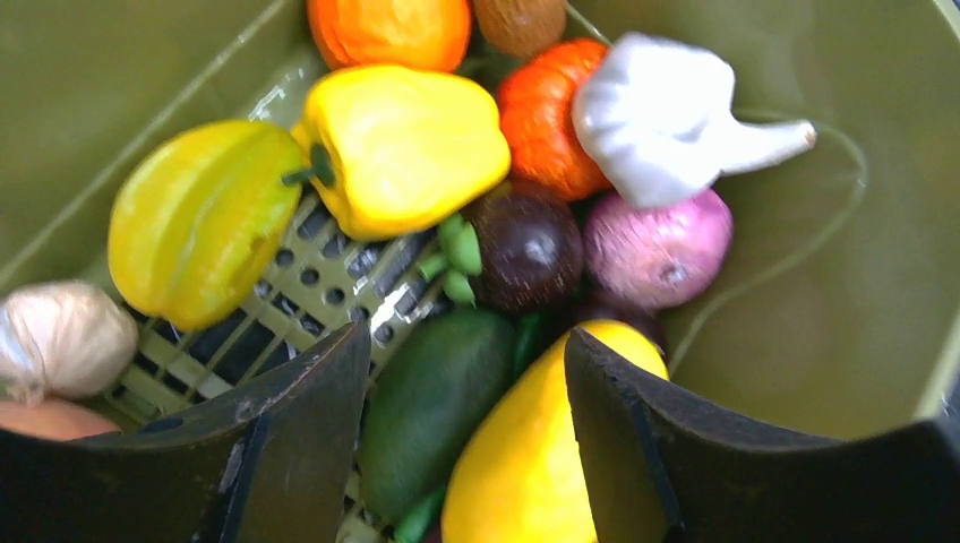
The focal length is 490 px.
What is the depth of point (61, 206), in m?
0.183
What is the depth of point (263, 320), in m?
0.238
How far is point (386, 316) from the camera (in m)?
0.256
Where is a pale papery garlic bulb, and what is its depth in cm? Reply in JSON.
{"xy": [68, 330], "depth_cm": 18.5}
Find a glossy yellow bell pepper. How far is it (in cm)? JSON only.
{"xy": [401, 140], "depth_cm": 19.7}
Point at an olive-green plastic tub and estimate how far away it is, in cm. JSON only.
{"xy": [814, 342], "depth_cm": 19.6}
